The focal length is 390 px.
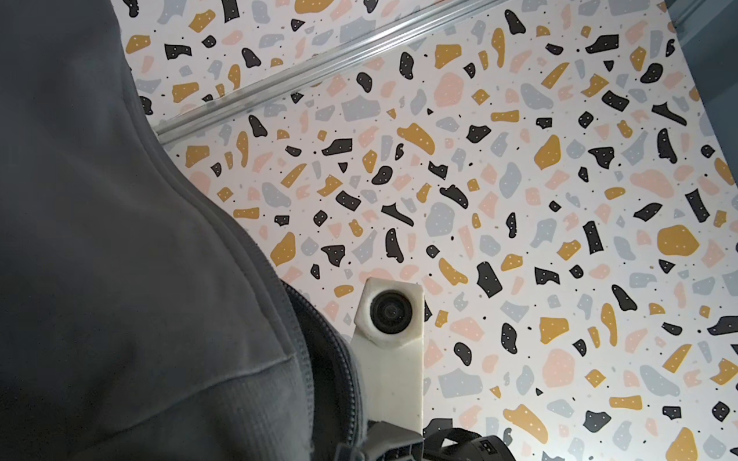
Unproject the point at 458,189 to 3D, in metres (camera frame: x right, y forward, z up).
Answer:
(0.153, 0.775, 0.063)

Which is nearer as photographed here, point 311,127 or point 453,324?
point 453,324

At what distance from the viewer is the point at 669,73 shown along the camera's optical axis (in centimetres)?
86.6

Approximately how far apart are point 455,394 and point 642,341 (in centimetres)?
32.3

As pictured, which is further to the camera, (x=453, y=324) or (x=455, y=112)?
(x=455, y=112)

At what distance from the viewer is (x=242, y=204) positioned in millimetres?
715

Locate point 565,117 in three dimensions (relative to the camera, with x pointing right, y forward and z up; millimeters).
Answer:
(340, 828, 181)

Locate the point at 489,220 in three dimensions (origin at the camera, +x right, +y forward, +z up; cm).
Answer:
(20.7, 77.0, 1.0)

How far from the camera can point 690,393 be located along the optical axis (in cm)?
72.8

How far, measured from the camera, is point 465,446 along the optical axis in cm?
25.6

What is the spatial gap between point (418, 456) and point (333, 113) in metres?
0.680

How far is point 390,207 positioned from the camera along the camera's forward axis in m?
0.750

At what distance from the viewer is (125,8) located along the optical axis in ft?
1.657

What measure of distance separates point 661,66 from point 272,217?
29.16 inches

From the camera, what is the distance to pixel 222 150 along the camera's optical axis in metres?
0.735

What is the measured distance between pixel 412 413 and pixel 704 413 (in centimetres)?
75.2

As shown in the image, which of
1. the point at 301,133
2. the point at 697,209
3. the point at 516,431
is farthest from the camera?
the point at 697,209

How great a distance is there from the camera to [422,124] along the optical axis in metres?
0.791

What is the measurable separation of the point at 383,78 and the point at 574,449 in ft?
2.257

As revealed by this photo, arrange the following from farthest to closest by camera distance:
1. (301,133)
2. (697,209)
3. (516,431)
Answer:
(697,209) → (301,133) → (516,431)

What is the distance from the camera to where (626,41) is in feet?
2.838

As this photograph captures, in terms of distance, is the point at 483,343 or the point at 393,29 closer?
the point at 483,343

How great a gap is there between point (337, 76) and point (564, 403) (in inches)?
26.49
